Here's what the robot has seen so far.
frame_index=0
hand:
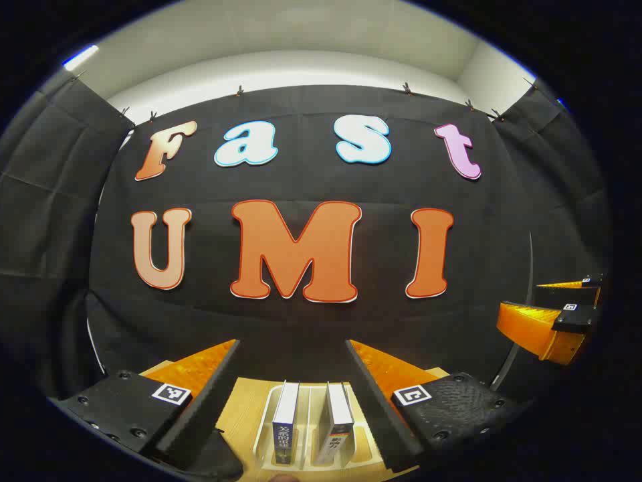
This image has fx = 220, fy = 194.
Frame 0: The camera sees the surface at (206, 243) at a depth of 634mm.
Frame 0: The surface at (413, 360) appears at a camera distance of 608mm.
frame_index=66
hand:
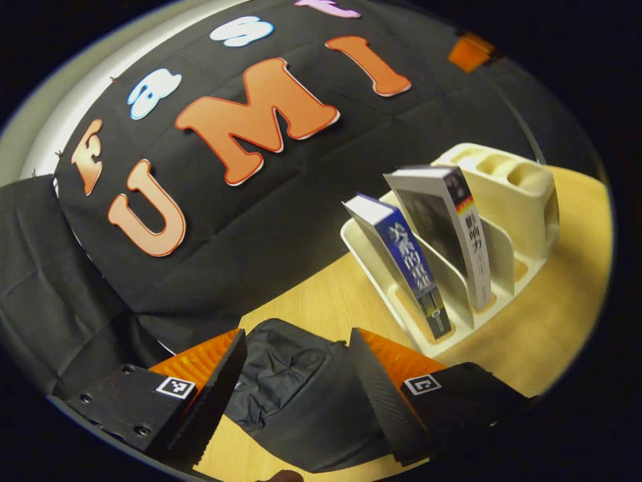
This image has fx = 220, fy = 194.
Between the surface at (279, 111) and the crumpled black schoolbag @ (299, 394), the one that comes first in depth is the crumpled black schoolbag @ (299, 394).
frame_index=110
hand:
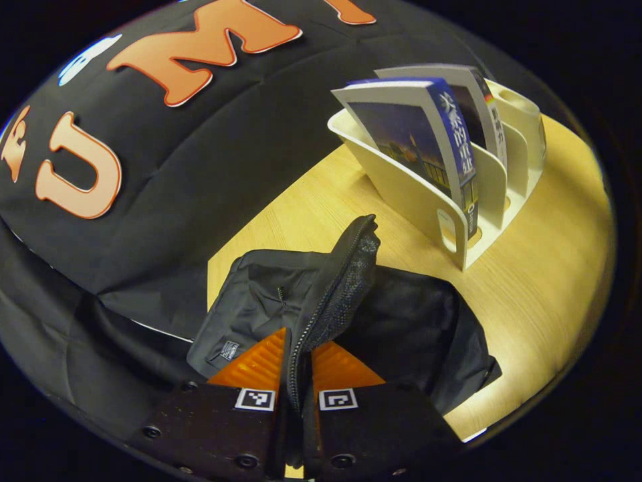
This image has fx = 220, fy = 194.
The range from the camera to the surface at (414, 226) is 347mm.
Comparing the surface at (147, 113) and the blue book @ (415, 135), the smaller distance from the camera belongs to the blue book @ (415, 135).
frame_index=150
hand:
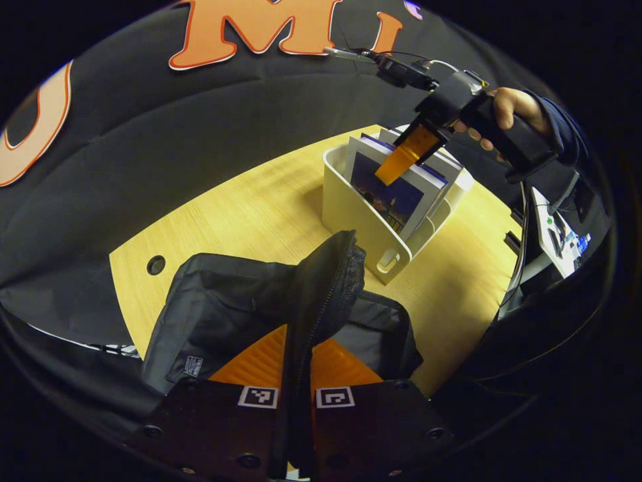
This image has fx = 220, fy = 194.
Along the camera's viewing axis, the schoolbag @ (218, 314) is 309mm out.
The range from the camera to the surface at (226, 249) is 454mm.
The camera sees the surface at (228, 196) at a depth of 538mm.
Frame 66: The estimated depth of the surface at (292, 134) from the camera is 522mm.
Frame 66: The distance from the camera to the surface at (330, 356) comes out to 353mm.
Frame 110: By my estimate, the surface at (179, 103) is 302mm from the camera.
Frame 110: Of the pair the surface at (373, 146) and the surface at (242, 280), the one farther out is the surface at (242, 280).
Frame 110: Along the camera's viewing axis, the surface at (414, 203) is 263mm out.
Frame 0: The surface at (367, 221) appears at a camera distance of 643mm.
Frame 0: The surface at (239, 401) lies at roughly 469mm from the camera.
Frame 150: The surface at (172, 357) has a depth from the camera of 237mm.
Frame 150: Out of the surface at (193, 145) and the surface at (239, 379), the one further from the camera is the surface at (193, 145).
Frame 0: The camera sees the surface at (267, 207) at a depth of 644mm.
